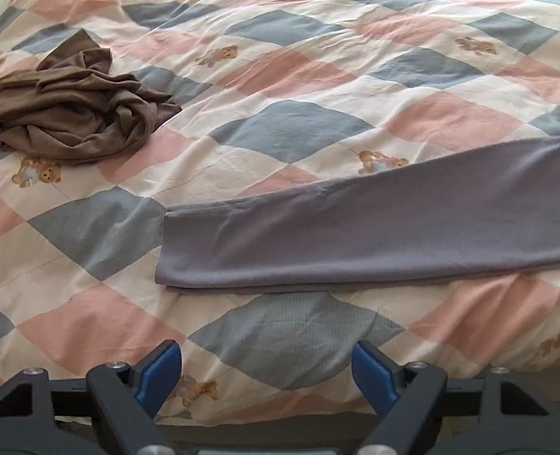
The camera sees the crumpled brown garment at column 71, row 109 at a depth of 47.6 centimeters.
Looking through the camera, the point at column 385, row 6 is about 65.4 centimeters away.
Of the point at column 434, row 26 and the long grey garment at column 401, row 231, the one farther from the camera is the point at column 434, row 26.
